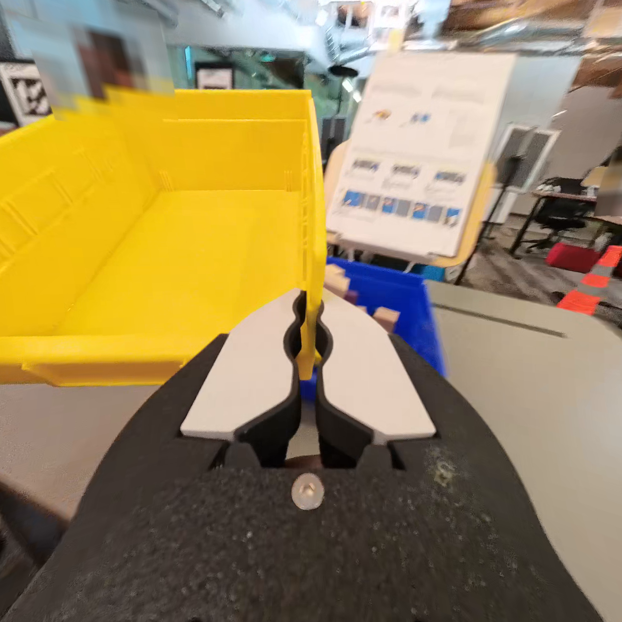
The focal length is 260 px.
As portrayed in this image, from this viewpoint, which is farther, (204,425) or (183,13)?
(183,13)

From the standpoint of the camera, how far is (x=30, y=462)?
24.6 cm

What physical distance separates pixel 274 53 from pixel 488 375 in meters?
6.75

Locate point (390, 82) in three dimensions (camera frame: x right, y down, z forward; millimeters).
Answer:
(179, -512, 585)

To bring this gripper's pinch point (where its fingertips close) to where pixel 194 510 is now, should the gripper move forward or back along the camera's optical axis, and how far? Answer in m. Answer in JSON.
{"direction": "back", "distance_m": 0.097}

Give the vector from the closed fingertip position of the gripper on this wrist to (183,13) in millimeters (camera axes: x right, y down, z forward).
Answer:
(-2204, -5144, 4382)

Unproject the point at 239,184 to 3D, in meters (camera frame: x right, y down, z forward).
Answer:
(-0.090, -0.160, 0.329)

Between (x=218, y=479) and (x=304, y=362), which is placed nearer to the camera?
(x=218, y=479)

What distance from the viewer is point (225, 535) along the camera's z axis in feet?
0.14

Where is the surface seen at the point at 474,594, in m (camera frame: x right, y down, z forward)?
(0.024, 0.042, 0.038)

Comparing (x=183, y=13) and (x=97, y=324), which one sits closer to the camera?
(x=97, y=324)

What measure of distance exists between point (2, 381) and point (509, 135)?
2036mm

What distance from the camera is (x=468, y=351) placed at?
1.573 feet

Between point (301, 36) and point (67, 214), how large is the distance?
5840 mm

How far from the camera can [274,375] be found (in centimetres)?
7.8

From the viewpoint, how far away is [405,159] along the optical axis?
561 millimetres

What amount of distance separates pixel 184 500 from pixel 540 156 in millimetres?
2055

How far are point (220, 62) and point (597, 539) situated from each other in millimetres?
1465

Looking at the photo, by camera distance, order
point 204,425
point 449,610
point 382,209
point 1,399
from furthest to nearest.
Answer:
point 382,209, point 1,399, point 204,425, point 449,610

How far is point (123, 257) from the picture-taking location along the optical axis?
0.25 metres

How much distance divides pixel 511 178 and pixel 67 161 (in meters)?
1.91

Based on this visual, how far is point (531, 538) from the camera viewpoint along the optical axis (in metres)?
0.05

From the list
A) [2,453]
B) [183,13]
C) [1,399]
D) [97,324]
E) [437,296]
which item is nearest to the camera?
[97,324]

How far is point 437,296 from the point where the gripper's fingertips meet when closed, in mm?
620

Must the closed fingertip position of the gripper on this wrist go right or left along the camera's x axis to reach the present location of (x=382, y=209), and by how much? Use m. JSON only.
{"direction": "right", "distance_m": 0.157}

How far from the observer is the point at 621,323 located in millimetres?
2161

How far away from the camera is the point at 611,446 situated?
0.33m
